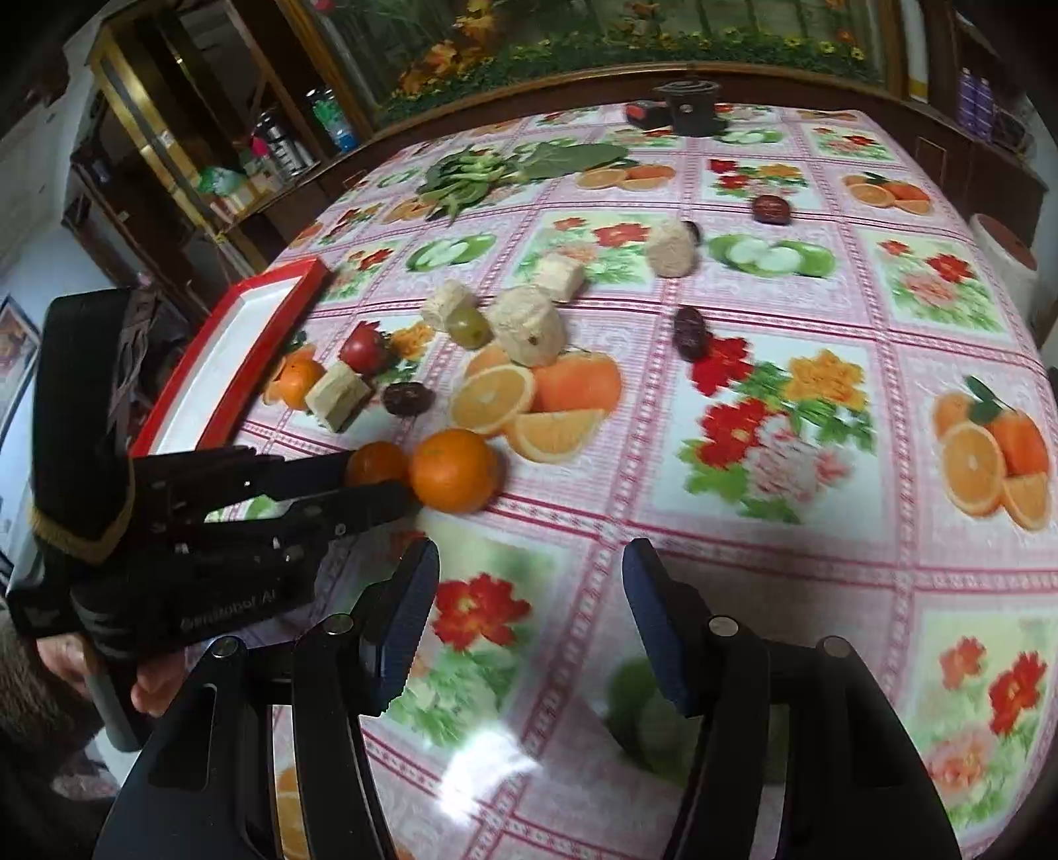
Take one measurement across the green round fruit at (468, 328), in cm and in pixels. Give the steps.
Physical size: about 2.5 cm
Edges: (455, 310), (482, 346)
Size in pixels = sqrt((482 - 455)^2 + (346 - 310)^2) = 45 px
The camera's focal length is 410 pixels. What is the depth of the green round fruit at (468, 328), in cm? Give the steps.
Distance = focal length * physical size / size in pixels = 410 * 2.5 / 45 = 22.8 cm
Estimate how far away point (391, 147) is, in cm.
113.2
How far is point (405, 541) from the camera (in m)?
0.18
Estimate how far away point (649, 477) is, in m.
0.16
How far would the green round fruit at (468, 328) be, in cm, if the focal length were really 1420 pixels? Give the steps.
Distance = focal length * physical size / size in pixels = 1420 * 2.5 / 45 = 78.9 cm
